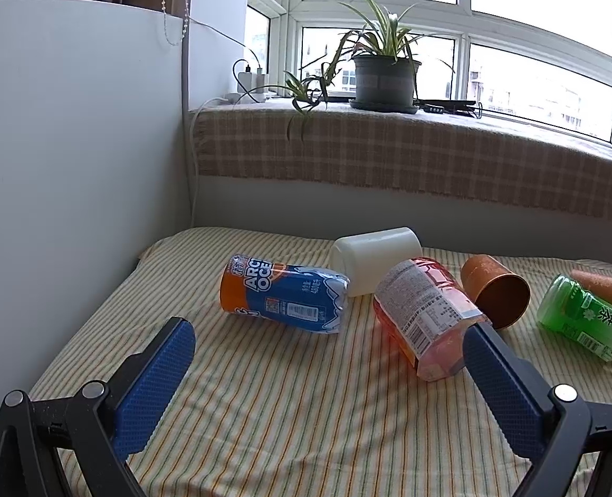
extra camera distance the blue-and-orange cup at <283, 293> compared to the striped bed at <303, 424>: 7.5 centimeters.
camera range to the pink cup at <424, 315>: 25.0 centimeters.
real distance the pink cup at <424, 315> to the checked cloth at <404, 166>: 36.4 centimeters.
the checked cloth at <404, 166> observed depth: 54.3 centimeters.
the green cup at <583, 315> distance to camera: 25.8 centimeters.
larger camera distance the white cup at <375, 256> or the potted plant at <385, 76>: The potted plant.
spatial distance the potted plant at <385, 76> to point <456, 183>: 25.2 centimeters.
